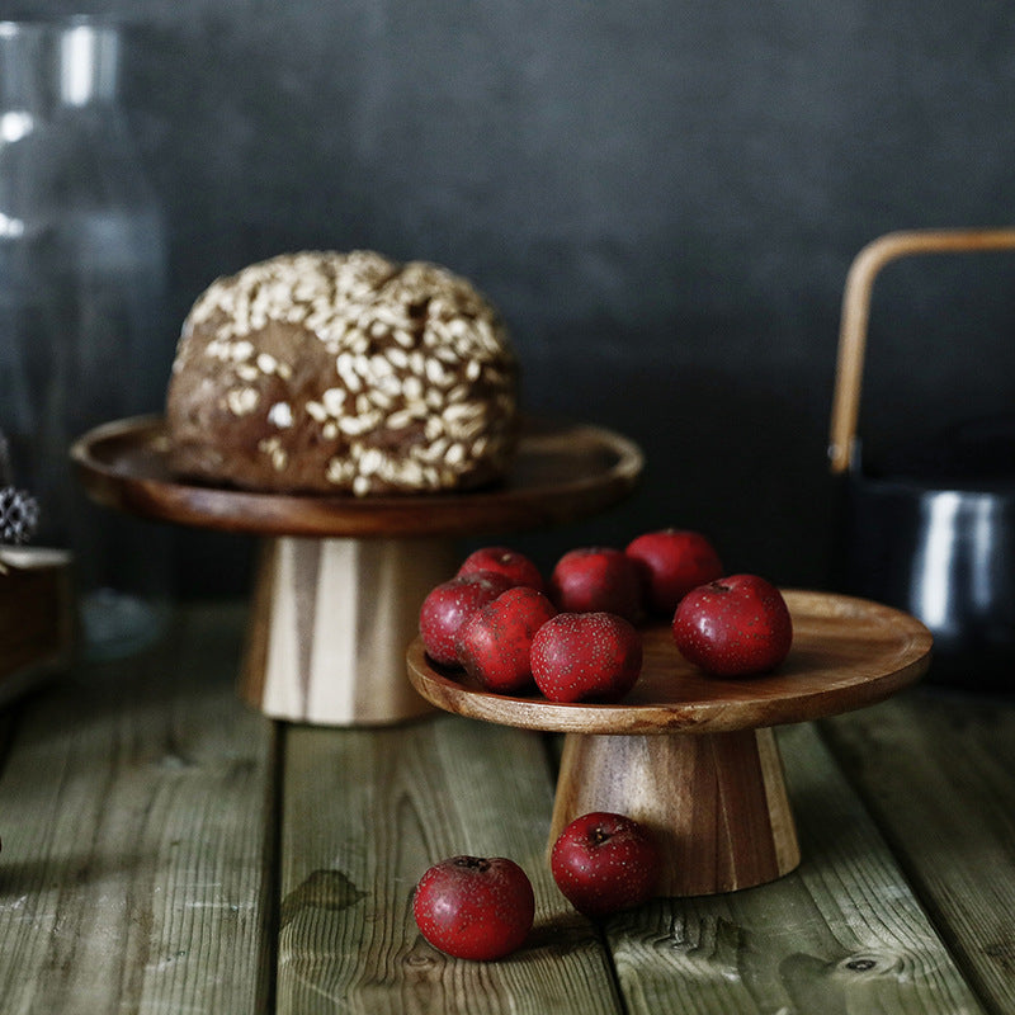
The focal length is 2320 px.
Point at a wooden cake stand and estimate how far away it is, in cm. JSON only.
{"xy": [355, 558], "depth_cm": 89.1}
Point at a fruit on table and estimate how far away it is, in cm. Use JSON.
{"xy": [475, 906], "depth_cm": 70.8}
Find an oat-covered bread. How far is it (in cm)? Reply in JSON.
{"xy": [341, 378], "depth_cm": 85.7}
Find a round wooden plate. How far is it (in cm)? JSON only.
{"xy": [518, 503], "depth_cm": 86.2}
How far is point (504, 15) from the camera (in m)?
1.020
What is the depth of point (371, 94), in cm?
102.6
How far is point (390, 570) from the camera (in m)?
0.893
